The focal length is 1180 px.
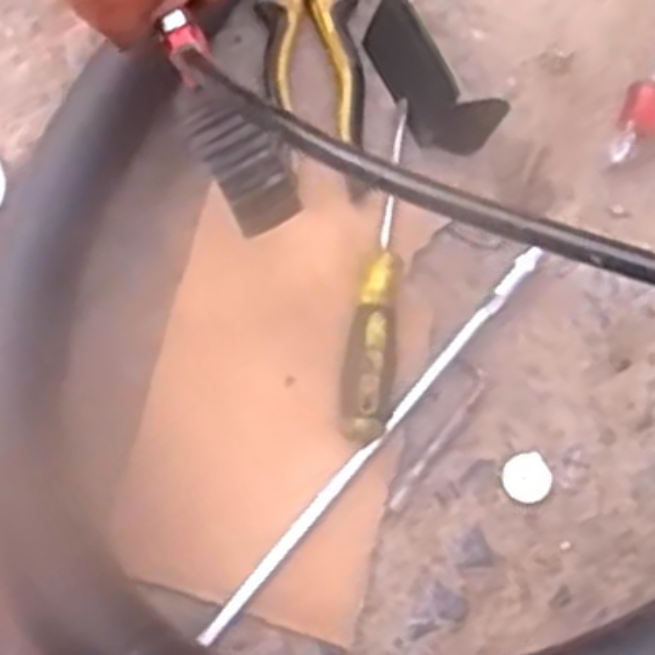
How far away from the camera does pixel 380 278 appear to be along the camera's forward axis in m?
0.64

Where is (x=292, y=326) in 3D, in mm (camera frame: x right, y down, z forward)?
(-20, 0, 649)

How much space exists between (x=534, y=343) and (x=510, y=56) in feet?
0.59

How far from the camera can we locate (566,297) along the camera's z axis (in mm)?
675

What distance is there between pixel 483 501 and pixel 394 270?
134 mm

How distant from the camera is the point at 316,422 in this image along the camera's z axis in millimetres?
639

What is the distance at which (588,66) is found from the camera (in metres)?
0.72

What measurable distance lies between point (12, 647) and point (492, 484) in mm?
270

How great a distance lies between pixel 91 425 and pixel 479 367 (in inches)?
8.53

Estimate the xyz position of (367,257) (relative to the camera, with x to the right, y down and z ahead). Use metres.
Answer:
(0.022, -0.038, 0.651)

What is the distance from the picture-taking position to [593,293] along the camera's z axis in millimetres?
678

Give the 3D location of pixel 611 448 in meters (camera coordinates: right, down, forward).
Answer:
(0.156, 0.067, 0.660)

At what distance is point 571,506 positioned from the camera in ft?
2.13

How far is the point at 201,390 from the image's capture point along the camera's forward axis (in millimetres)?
647

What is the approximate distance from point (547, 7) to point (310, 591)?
14.99 inches

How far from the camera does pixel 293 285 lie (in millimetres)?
651

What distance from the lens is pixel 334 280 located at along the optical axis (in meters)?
0.65
